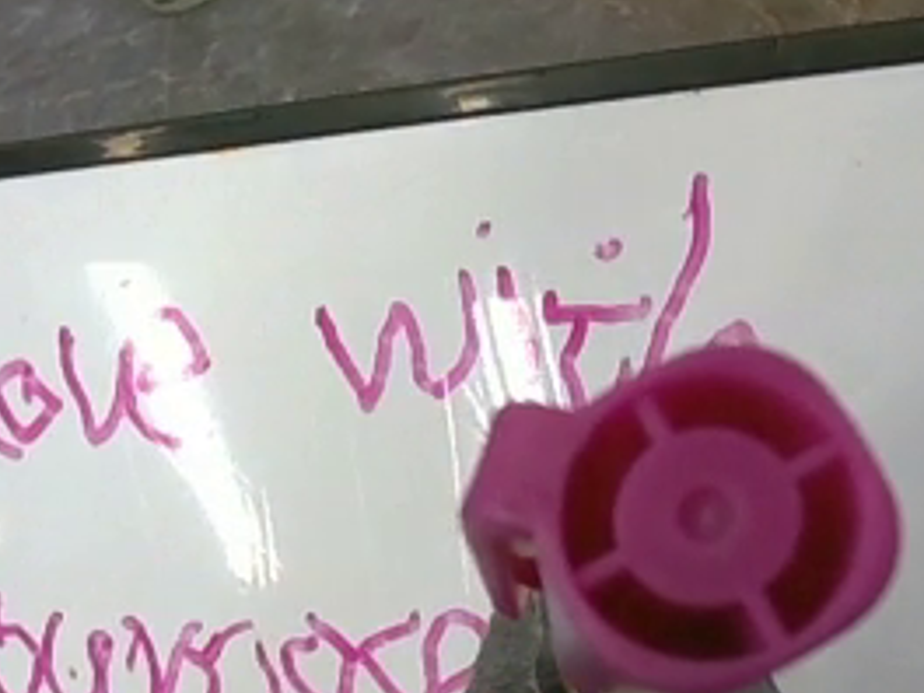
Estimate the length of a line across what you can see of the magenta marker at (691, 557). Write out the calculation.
Physical size ~ 1.4 cm
Endpoints: (640, 375), (730, 691)
Size in pixels = sqrt((730 - 640)**2 + (691 - 375)**2) = 329 px
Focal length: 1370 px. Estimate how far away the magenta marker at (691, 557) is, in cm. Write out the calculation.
Distance from the camera = focal length * physical size / size in pixels = 1370 * 1.4 / 329 = 5.8 cm
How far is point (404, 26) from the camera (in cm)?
43.1
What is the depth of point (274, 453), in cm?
21.6
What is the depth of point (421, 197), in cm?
19.9
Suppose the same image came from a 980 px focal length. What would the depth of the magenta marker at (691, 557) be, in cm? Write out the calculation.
Distance from the camera = focal length * physical size / size in pixels = 980 * 1.4 / 329 = 4.2 cm
